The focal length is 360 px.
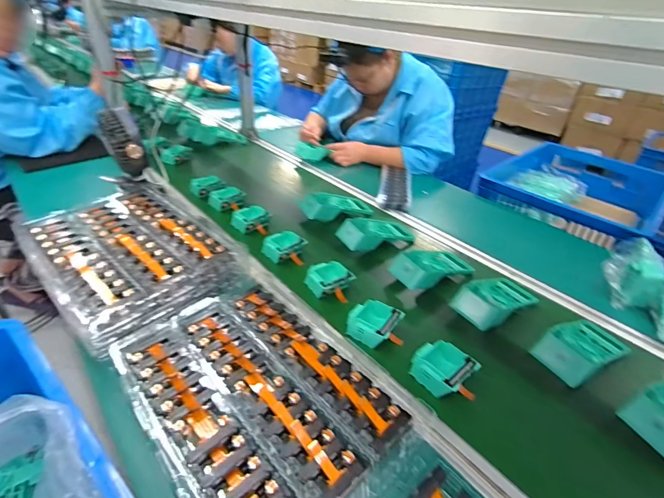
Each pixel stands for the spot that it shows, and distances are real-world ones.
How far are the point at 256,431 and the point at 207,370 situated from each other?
0.382ft

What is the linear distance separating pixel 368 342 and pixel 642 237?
766mm

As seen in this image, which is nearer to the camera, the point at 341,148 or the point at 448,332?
the point at 448,332

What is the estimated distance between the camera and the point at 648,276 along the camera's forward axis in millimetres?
762

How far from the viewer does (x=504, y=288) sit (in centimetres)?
76.3

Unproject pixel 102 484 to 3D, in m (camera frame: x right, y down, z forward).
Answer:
(-0.233, 0.239, 0.367)

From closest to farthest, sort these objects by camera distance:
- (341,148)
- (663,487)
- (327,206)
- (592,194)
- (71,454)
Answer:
(71,454) → (663,487) → (327,206) → (341,148) → (592,194)

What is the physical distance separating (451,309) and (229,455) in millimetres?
456

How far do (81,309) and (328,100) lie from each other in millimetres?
1260

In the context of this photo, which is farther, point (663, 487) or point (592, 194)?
point (592, 194)

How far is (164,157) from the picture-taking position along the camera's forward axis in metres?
1.181

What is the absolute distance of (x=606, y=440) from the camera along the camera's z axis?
1.823 ft

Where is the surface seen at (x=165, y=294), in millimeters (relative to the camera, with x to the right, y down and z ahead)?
(-265, 73, 576)

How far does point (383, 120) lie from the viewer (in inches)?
52.15

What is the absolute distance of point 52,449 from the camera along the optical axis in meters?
0.395

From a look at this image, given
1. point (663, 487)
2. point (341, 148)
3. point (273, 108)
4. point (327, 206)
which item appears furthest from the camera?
point (273, 108)

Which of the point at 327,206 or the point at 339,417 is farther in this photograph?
the point at 327,206

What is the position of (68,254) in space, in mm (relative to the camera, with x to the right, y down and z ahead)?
(-473, 9, 648)

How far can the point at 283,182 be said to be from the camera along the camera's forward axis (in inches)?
52.97

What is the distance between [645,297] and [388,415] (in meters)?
0.681

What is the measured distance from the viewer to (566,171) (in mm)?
1742

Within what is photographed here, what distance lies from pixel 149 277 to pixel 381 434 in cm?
43.3

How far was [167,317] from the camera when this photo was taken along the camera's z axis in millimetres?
578
